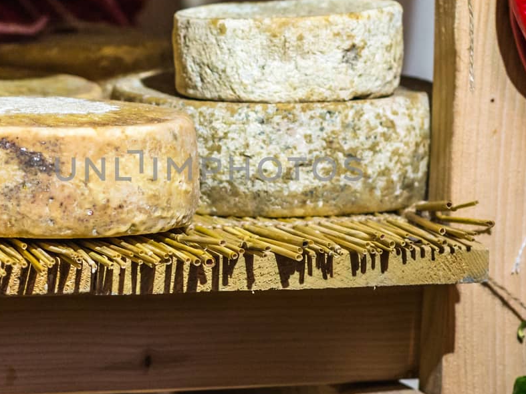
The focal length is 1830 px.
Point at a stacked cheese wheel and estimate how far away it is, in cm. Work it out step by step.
Location: (295, 105)
Opposite edges: (118, 79), (428, 148)
Size in pixels = sqrt((428 - 118)^2 + (148 - 79)^2) = 318 px
Real size ≈ 18.8 cm
Distance = focal length * real size / size in pixels = 1830 * 18.8 / 318 = 108.2 cm
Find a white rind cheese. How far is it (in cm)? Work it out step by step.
Location: (302, 151)
Opposite edges: (113, 95), (428, 164)
Size in pixels = sqrt((428 - 113)^2 + (164 - 95)^2) = 322 px
Real size ≈ 19.0 cm
Distance = focal length * real size / size in pixels = 1830 * 19.0 / 322 = 108.0 cm
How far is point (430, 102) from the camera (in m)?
1.142
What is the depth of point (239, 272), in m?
1.022
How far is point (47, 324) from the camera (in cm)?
108.6
